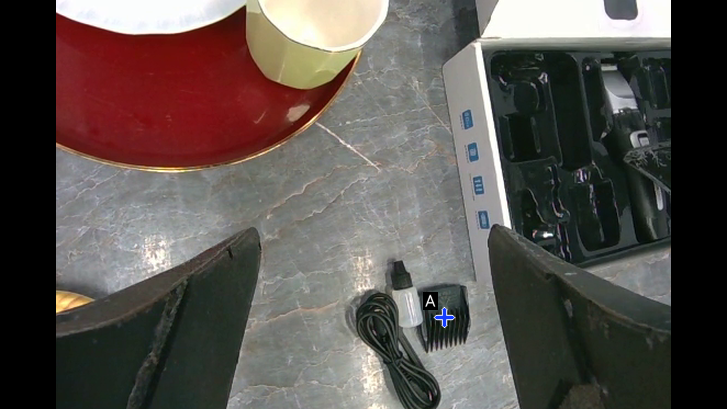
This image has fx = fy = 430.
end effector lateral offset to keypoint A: Right by 0.058 meters
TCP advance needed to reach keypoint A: 0.066 meters
